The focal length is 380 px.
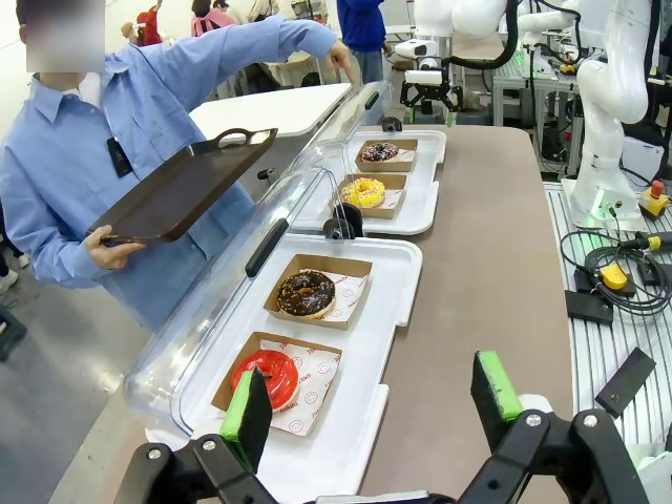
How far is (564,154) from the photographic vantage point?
2286 millimetres

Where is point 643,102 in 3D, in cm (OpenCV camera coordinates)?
(66.0, -33.3, 57.1)

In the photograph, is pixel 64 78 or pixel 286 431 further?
pixel 64 78

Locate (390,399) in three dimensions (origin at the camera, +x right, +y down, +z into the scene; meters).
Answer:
(0.071, 0.182, 0.464)

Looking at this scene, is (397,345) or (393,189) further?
(393,189)

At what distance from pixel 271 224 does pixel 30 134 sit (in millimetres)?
494

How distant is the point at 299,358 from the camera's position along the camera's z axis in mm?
523

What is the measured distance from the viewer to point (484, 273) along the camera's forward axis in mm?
598

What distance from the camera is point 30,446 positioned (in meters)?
1.366

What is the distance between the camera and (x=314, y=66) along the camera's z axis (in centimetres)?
378.5

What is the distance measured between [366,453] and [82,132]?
0.689 metres

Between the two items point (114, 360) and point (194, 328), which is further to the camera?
point (114, 360)

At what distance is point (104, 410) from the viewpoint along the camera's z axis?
1.491 metres

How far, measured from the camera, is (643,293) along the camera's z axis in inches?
25.39

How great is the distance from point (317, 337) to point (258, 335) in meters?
0.086

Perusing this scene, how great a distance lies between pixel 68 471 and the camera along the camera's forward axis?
1229mm

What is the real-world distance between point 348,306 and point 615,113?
72.4cm

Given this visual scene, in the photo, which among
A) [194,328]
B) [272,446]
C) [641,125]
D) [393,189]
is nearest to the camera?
[194,328]

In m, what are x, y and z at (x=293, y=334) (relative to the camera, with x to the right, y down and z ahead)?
(-0.063, 0.115, 0.563)

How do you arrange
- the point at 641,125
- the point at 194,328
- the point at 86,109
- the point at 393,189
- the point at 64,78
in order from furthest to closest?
the point at 641,125 → the point at 393,189 → the point at 86,109 → the point at 64,78 → the point at 194,328

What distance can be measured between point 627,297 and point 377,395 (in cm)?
60.9

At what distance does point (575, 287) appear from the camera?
699 millimetres

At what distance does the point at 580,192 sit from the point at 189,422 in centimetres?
102.9
